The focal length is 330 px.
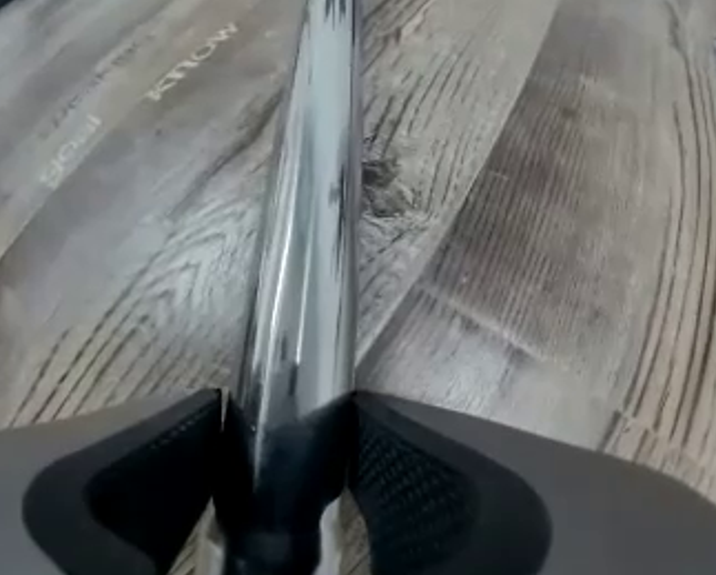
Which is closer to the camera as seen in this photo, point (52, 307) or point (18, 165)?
point (52, 307)

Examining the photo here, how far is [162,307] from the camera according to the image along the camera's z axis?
127 mm

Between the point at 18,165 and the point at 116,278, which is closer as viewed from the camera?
the point at 116,278

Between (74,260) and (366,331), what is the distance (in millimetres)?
150

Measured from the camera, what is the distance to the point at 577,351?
11.8cm

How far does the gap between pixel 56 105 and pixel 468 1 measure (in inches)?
12.85

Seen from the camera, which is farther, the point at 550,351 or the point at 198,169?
the point at 198,169

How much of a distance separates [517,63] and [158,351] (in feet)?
0.752

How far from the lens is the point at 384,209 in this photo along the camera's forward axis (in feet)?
0.447

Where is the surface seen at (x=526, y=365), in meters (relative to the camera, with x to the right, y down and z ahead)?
(0.059, 0.028, 0.118)

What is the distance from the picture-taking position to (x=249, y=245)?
134 millimetres

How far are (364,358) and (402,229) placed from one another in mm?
51

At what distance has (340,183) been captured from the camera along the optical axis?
10.8 cm

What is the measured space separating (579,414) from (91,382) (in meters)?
0.191

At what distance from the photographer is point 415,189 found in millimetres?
138

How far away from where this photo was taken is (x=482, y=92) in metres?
0.152

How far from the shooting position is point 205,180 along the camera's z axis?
145 mm

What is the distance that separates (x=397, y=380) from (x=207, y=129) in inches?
6.02

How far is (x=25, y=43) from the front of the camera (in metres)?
0.230

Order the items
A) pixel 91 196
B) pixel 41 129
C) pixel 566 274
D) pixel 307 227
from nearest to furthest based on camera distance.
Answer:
pixel 307 227
pixel 566 274
pixel 91 196
pixel 41 129

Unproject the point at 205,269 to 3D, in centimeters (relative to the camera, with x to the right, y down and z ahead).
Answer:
(-6.4, -0.6, 13.2)

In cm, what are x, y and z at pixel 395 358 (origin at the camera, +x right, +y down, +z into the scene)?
(1.3, 2.5, 12.0)

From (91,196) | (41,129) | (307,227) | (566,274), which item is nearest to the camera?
(307,227)
